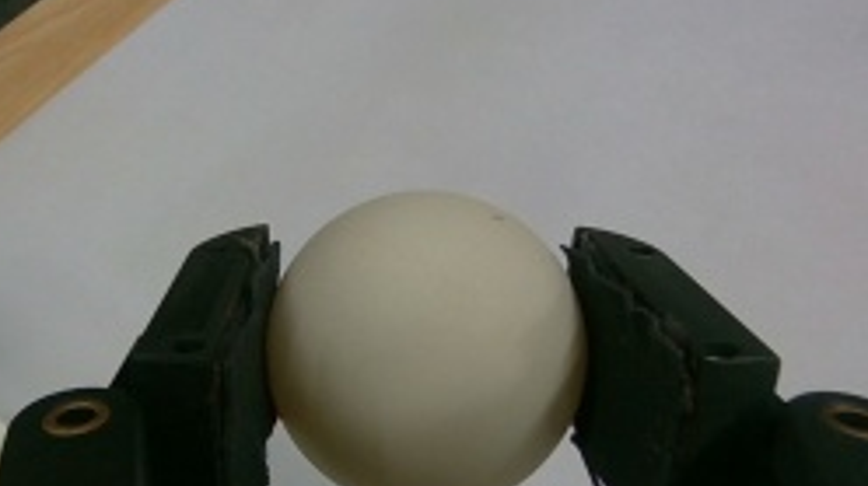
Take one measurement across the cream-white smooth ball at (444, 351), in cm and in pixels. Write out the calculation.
Real size ≈ 3.8 cm
Opposite edges: (267, 351), (582, 351)
Size in pixels = 582 - 267 = 315 px
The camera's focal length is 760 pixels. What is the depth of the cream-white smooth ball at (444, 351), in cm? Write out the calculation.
Distance = focal length * real size / size in pixels = 760 * 3.8 / 315 = 9.2 cm
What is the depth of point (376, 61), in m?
0.378
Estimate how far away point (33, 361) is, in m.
0.307
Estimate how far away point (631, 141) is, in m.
0.335
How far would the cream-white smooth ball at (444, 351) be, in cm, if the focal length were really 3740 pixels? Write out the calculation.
Distance = focal length * real size / size in pixels = 3740 * 3.8 / 315 = 45.1 cm
